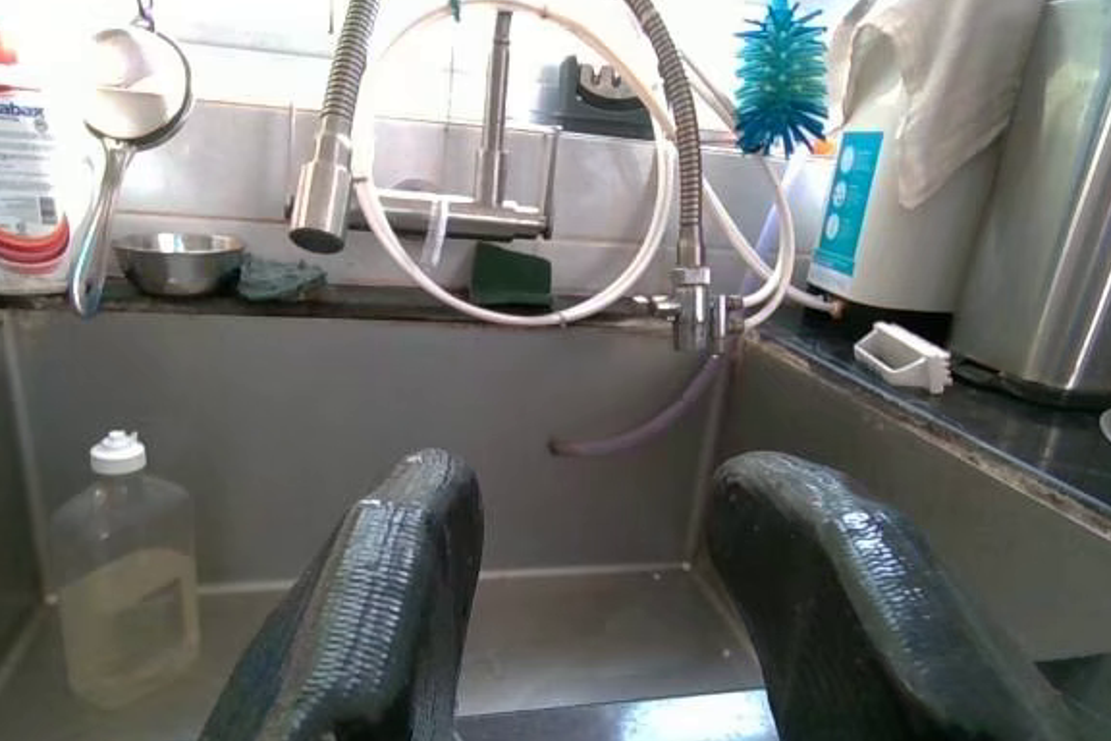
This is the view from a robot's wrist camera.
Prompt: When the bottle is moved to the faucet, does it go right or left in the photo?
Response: right

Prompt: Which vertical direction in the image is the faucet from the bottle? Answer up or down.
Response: up

